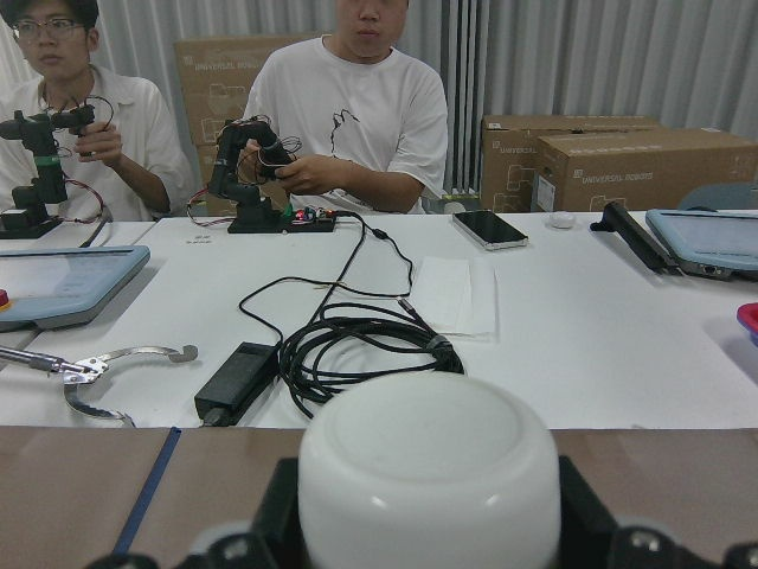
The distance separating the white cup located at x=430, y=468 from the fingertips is 5 centimeters.
